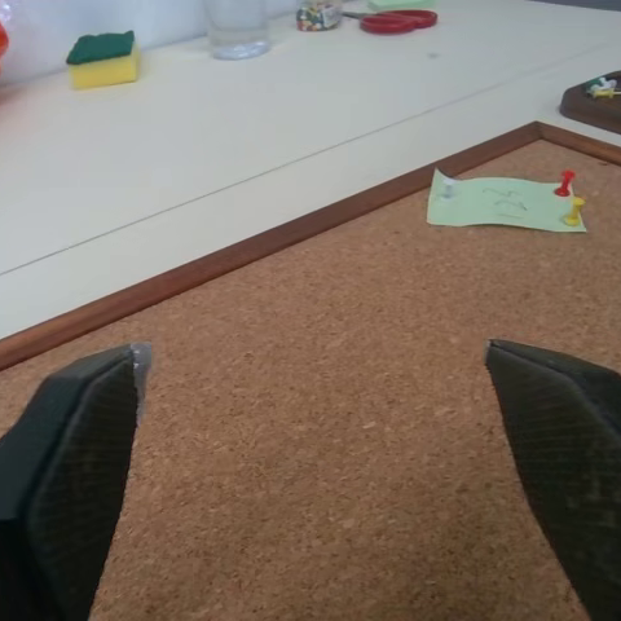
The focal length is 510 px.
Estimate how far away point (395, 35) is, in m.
0.579
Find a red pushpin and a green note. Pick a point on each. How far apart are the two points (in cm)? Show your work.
Red pushpin: at (562, 190), depth ≈ 27.2 cm
Green note: at (524, 203), depth ≈ 26.4 cm
Difference in the image plane ≈ 2.6 cm
Depth difference = 27.2 − 26.4 = 0.8 cm
Total distance = √(difference in the image plane² + depth difference²) = √(2.6² + 0.8²) = 2.7 cm
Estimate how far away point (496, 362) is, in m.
0.098
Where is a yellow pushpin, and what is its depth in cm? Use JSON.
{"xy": [573, 219], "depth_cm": 25.1}
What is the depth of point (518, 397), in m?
0.090
